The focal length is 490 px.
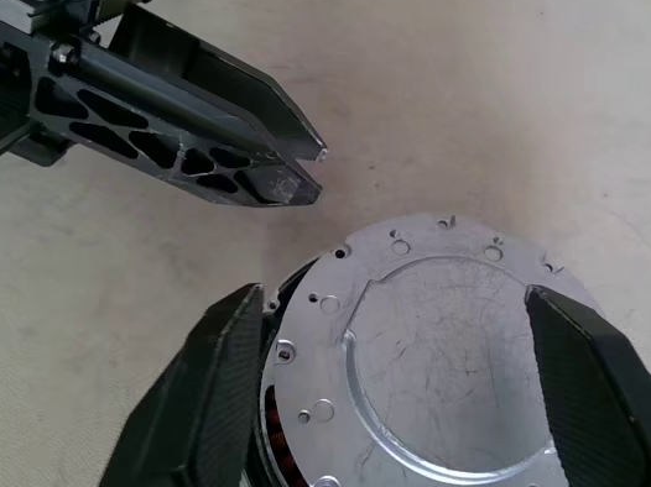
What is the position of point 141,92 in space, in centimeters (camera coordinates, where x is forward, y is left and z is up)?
(10.9, 4.1, 3.4)

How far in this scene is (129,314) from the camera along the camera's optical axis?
154 mm

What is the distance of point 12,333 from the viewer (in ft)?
0.491

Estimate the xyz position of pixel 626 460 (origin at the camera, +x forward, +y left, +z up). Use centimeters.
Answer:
(6.4, -4.0, -2.9)

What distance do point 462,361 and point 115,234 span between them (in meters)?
0.124

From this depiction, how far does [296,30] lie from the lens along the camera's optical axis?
22.8cm

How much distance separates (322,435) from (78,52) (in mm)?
96

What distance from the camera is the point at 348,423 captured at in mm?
95

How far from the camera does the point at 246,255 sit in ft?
0.543

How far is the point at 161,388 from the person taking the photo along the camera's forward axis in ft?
0.232

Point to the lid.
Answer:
(446, 355)

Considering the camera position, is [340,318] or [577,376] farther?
[340,318]

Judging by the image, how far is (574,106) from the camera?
207 mm

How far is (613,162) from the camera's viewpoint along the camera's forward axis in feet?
0.624

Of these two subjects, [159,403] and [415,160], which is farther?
[415,160]

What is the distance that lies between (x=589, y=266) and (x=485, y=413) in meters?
0.096

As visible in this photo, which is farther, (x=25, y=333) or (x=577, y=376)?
(x=25, y=333)

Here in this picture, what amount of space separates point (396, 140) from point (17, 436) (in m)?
0.159
